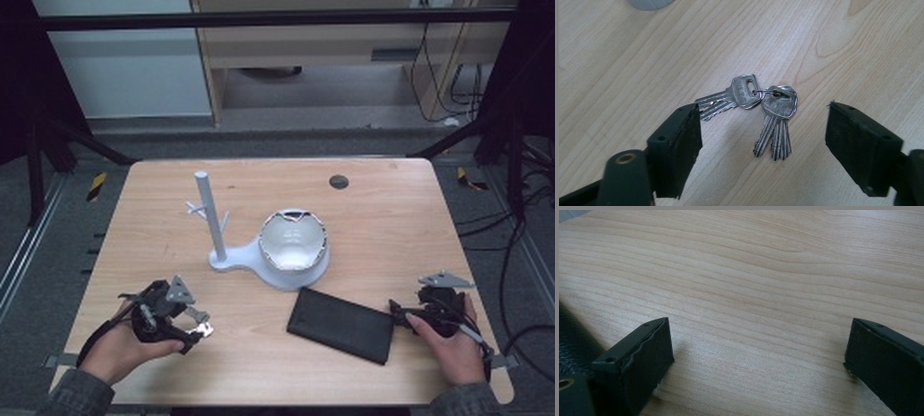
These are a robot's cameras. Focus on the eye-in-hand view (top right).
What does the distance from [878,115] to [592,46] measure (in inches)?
9.30

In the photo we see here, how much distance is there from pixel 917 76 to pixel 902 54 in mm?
19

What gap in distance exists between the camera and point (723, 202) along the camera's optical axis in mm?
139

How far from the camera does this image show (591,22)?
6.83 inches

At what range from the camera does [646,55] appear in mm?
163

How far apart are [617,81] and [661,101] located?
1.71 inches

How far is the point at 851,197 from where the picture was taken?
0.431 feet

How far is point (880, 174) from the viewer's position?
6.9 centimetres

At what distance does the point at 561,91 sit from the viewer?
16.6cm

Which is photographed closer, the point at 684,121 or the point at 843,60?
the point at 684,121

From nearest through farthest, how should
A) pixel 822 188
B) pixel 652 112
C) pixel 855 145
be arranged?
1. pixel 855 145
2. pixel 822 188
3. pixel 652 112

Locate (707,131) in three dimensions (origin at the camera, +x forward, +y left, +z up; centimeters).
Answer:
(14.8, 2.6, -2.1)

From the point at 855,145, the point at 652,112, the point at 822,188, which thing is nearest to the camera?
the point at 855,145

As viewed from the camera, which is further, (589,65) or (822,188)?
(589,65)

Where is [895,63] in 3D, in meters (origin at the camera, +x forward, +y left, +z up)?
(0.143, -0.114, 0.029)

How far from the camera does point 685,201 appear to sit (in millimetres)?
142

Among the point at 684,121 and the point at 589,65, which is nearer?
the point at 684,121

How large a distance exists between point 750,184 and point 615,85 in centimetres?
13.5

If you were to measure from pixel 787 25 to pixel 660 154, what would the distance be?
13.5 centimetres

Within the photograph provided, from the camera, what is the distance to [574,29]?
17.4 cm

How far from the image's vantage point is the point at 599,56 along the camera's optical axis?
0.549ft

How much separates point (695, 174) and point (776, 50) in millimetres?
113

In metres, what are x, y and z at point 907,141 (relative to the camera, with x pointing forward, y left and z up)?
(0.133, -0.115, -0.027)
